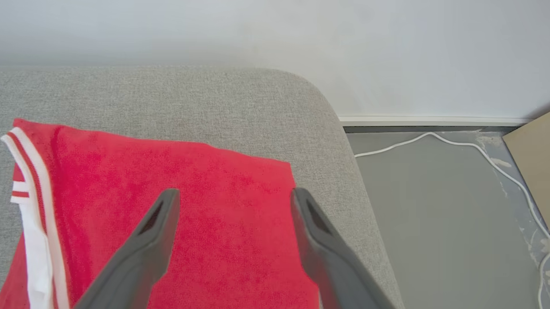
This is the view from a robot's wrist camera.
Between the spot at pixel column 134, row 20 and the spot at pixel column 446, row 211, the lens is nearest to the spot at pixel column 134, row 20.
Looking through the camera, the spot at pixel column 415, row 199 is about 0.68m away.
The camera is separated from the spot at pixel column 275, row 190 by 0.22m.
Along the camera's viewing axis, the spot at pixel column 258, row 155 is 0.27m out.
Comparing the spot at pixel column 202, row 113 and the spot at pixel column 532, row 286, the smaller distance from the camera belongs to the spot at pixel column 202, row 113.
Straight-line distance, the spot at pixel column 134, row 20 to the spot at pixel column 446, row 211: 0.73m.
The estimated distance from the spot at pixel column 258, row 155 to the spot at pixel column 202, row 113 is 0.07m.
